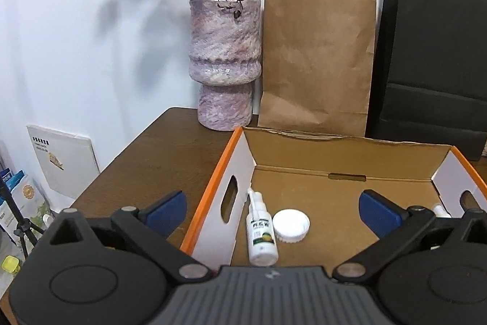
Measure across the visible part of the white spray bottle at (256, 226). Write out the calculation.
Actual size ~ 2.8 cm
Opposite edges: (246, 228), (273, 225)
Size in pixels = sqrt((273 - 246)**2 + (228 - 225)**2) = 27 px
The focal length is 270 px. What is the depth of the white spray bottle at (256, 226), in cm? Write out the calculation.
Depth = focal length * actual size / size in pixels = 270 * 2.8 / 27 = 28.0 cm
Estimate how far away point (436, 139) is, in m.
0.442
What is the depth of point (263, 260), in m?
0.235
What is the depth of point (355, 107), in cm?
48.1
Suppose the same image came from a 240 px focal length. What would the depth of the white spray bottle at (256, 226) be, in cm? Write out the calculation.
Depth = focal length * actual size / size in pixels = 240 * 2.8 / 27 = 24.9 cm
